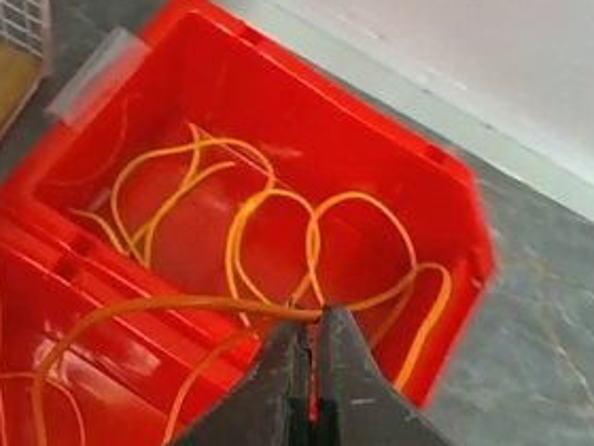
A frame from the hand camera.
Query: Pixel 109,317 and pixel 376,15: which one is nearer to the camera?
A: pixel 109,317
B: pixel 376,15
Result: A
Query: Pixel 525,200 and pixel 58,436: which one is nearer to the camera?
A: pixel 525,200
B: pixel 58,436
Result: B
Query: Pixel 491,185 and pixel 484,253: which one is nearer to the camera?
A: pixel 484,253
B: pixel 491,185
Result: A
